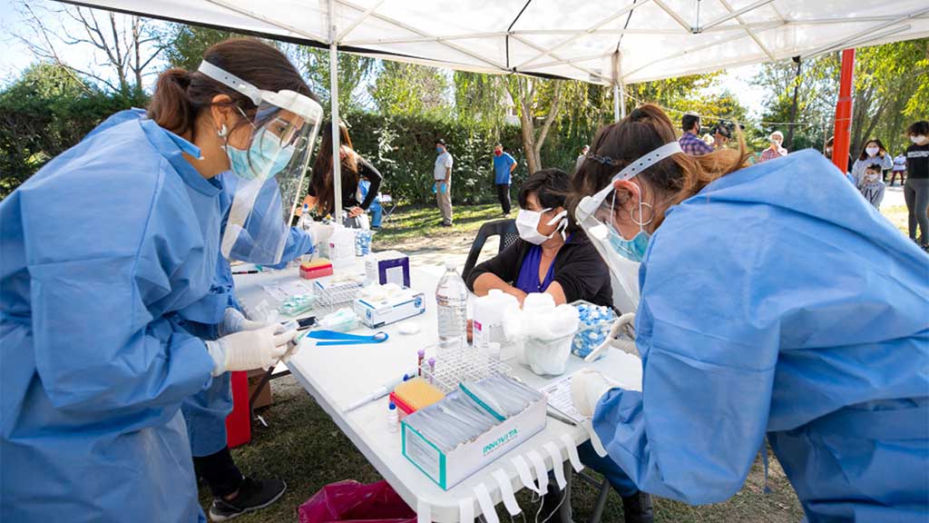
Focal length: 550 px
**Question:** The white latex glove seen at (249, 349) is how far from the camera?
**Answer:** ~92.8 cm

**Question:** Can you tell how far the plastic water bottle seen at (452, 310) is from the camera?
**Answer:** ~115.1 cm

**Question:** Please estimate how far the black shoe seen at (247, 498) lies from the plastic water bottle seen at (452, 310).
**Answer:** ~73.9 cm

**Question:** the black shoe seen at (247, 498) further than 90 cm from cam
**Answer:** yes

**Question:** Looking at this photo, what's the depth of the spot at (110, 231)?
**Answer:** ~69.8 cm

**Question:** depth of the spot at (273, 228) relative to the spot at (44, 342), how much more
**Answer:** ~71.6 cm

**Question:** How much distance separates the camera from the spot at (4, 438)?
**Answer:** ~71.5 cm

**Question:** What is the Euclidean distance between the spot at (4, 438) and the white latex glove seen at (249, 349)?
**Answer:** ~32.7 cm

